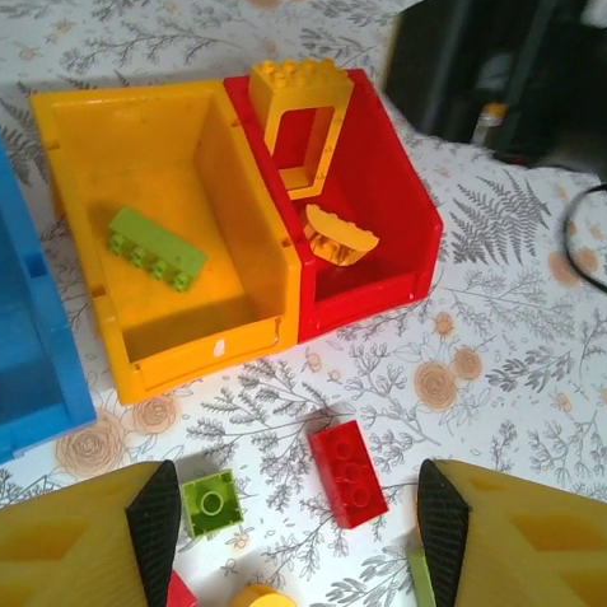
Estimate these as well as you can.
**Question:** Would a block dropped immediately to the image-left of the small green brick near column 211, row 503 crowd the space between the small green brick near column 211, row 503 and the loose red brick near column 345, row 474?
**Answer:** No

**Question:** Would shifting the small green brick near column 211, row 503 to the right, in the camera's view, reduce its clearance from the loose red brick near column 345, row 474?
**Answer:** Yes

